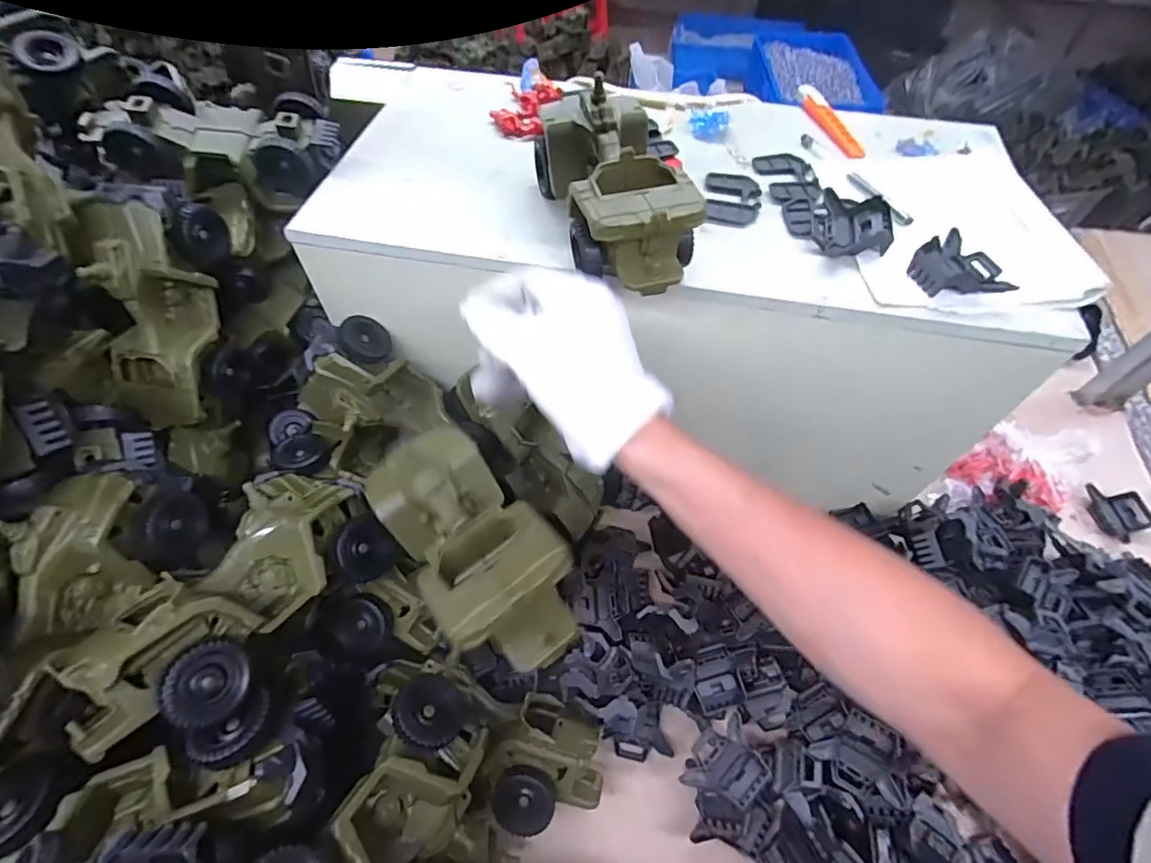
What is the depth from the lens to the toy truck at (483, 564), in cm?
35.0
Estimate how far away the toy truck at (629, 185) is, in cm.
39.9
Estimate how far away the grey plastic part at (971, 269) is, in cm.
39.8
